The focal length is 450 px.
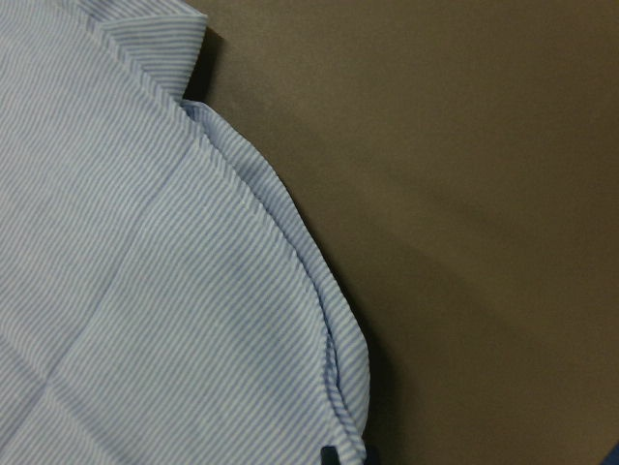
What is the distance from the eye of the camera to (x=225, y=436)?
0.553 feet

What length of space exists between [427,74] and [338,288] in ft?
0.303

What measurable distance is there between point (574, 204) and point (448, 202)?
45 millimetres

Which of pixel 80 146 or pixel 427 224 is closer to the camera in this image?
pixel 427 224

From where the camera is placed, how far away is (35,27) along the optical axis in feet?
0.700

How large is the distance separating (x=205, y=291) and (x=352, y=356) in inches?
2.47

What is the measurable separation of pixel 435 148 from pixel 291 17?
8.4cm

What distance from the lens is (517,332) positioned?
16.5 centimetres

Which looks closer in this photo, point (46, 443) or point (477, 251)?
point (477, 251)

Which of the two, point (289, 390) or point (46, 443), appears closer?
point (289, 390)

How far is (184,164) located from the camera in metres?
0.183

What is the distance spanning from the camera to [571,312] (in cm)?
16.2

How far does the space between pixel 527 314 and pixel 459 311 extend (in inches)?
0.94

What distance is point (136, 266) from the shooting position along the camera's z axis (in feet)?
0.612

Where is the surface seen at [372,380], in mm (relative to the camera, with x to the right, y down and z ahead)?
(24, 58, 174)

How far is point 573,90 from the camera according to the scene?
167 millimetres

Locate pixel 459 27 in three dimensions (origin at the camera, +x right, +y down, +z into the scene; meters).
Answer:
(0.059, -0.081, 0.178)

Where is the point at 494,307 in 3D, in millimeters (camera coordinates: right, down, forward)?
(69, 29, 167)

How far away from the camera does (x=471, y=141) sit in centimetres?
17.3

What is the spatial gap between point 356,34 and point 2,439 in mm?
235

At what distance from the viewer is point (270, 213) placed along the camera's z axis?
0.182 m
